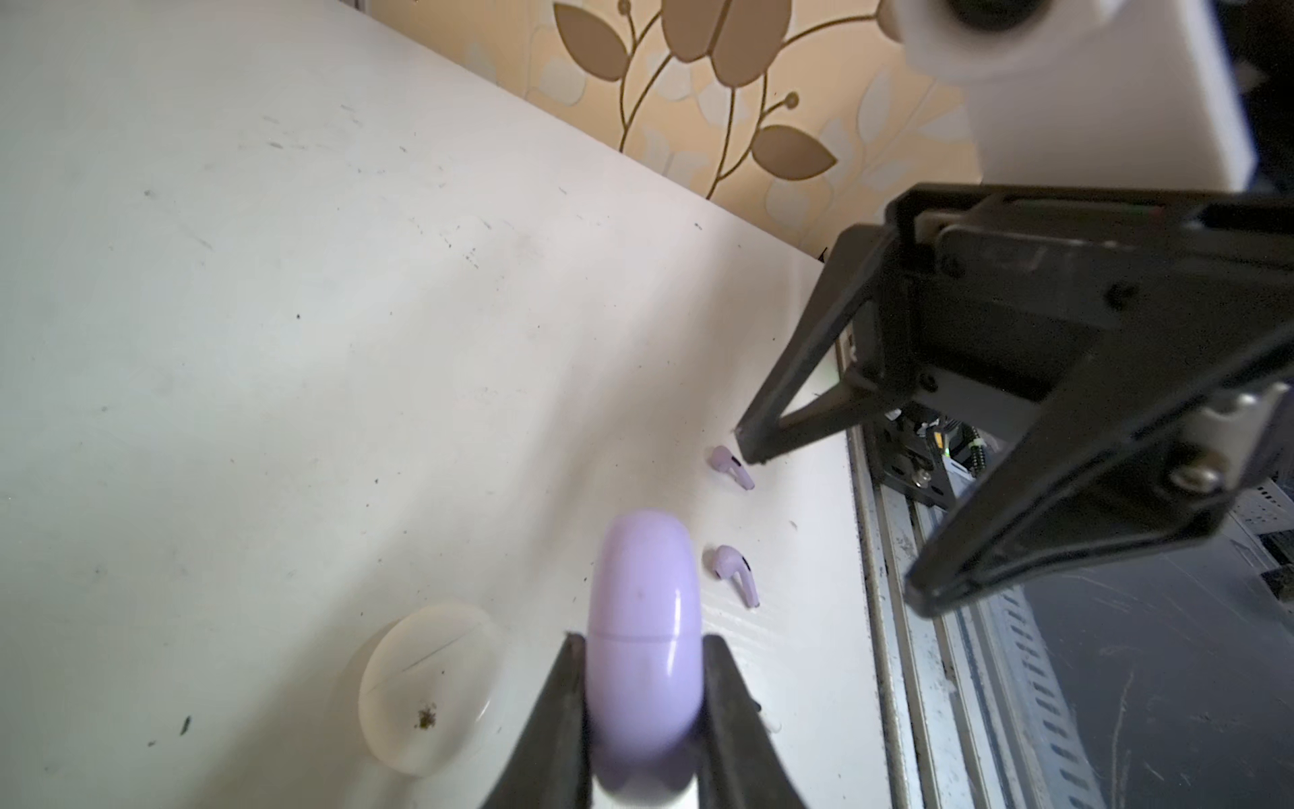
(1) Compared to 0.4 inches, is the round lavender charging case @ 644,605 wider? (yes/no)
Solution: Yes
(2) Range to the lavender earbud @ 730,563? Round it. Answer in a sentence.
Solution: The camera is 9 inches from the lavender earbud @ 730,563.
